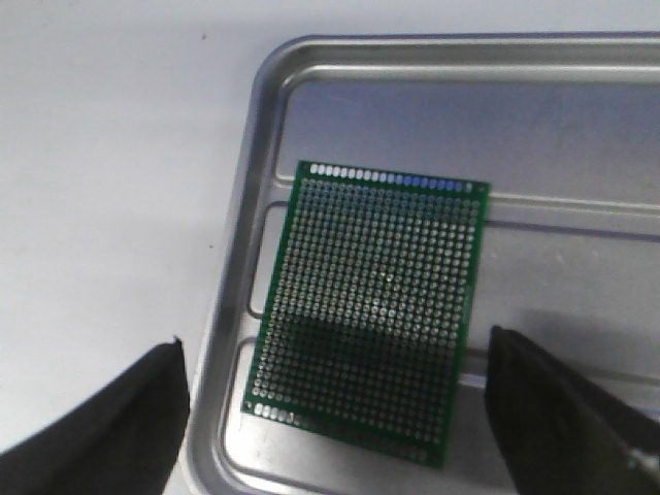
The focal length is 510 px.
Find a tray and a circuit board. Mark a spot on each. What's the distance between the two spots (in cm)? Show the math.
Tray: at (232, 310), depth ≈ 16.1 cm
Circuit board: at (371, 310), depth ≈ 15.1 cm
Offset in the image plane ≈ 4.3 cm
Depth offset = 16.1 − 15.1 = 1.0 cm
Total distance = √(offset in the image plane² + depth offset²) = √(4.3² + 1.0²) = 4.4 cm
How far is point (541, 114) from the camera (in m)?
0.15
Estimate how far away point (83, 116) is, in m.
0.20
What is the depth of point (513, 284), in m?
0.14
